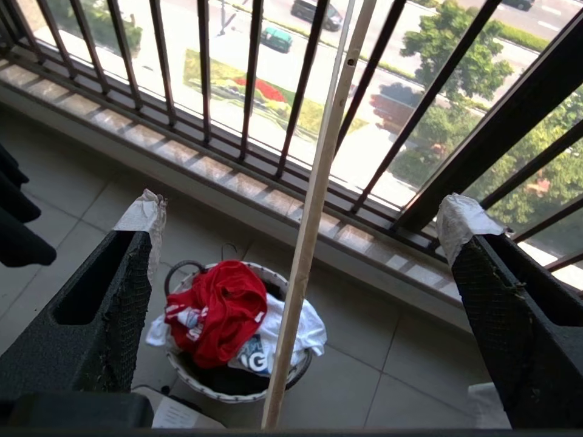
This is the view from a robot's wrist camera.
> Estimate the camera's range to the small round white-rimmed laundry basket located at <239, 394>. Answer in a sentence.
The distance from the camera to the small round white-rimmed laundry basket located at <239, 394> is 96 centimeters.
> If I drew a straight line from the spot at pixel <151, 17> to the small round white-rimmed laundry basket located at <239, 394>, how long would it be? Answer in a sentence.
The distance separating the spot at pixel <151, 17> and the small round white-rimmed laundry basket located at <239, 394> is roughly 94 centimeters.
> Checking: how far is the spot at pixel <103, 212> from my camera right now? Answer in a sentence.
The spot at pixel <103, 212> sits 142 centimeters from the camera.
> What depth would a depth sensor at the camera report for the spot at pixel <57, 198>? Answer in a sentence.
Looking through the camera, the spot at pixel <57, 198> is about 141 centimeters away.
> Distance from the spot at pixel <186, 212> to the spot at pixel <103, 212>? Answer in a sentence.
The segment joining the spot at pixel <103, 212> and the spot at pixel <186, 212> has a length of 30 centimeters.
> Checking: how far is the spot at pixel <186, 212> from my camera right now? Answer in a sentence.
The spot at pixel <186, 212> sits 145 centimeters from the camera.
> Checking: how far is the spot at pixel <342, 379> from my camera right now? Answer in a sentence.
From where the picture was taken, the spot at pixel <342, 379> is about 130 centimeters away.
> Which one is less deep in the scene, the spot at pixel <543, 247> or the spot at pixel <275, 183>? Answer in a sentence.
Comparing the spot at pixel <543, 247> with the spot at pixel <275, 183>, the nearer to the camera is the spot at pixel <543, 247>.
